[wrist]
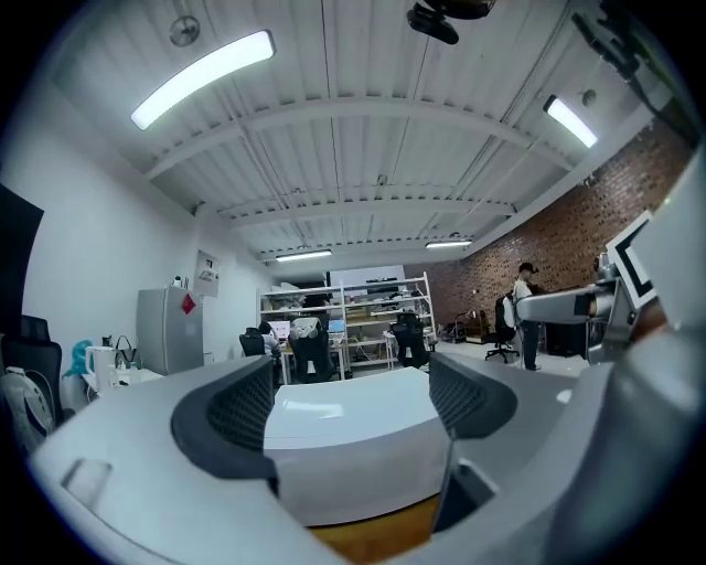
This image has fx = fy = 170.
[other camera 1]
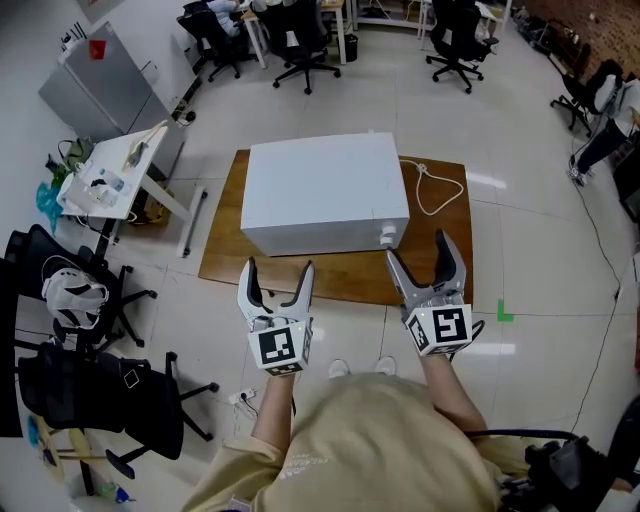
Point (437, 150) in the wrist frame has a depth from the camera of 1.80 metres.
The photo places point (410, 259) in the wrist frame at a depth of 4.74 metres.
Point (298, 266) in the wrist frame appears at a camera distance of 4.59 metres.
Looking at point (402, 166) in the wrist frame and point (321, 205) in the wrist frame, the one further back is point (321, 205) in the wrist frame.
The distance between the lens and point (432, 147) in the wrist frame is 1.75 metres.
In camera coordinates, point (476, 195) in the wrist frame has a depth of 2.68 metres.
